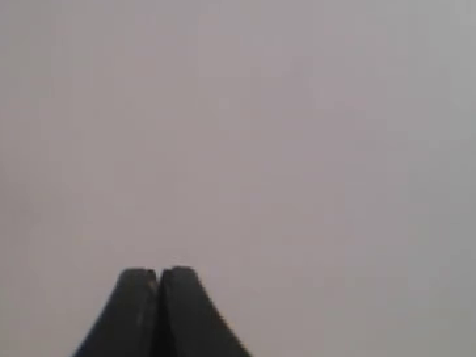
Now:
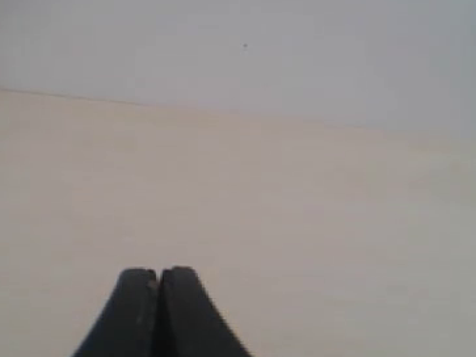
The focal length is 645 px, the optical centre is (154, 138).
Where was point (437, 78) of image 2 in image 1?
out of view
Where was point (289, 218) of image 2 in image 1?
out of view
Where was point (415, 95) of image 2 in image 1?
out of view
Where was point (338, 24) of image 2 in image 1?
[329, 326]
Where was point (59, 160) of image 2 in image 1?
out of view
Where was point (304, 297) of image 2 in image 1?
out of view
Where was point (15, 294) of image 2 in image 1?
out of view
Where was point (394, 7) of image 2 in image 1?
[377, 309]
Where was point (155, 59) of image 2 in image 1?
out of view
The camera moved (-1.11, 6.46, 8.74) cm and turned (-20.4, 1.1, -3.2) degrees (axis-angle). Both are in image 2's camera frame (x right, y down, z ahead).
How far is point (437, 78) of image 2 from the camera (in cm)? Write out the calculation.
Same point in image 1: out of view, so can't triangulate
Depth by eye: about 63.2 cm
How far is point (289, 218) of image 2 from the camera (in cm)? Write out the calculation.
Same point in image 1: out of view, so can't triangulate
Depth by eye: about 50.6 cm
